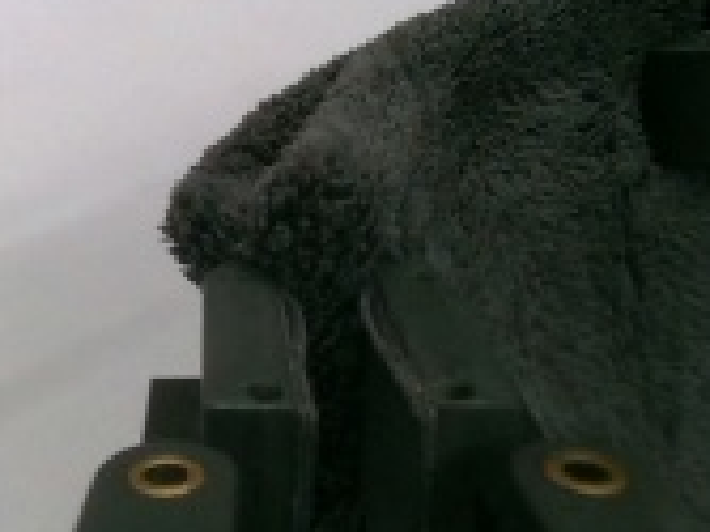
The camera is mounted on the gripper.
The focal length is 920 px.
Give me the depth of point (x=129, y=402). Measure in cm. 25.5
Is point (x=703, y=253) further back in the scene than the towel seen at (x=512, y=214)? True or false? True
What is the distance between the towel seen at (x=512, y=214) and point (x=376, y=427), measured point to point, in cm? 7.3
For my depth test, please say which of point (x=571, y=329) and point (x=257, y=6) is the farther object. point (x=257, y=6)
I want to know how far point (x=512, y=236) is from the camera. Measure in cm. 15.7
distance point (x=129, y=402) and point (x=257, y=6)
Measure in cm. 23.6
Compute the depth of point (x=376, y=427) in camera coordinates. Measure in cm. 9.3
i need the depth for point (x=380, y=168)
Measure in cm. 10.8
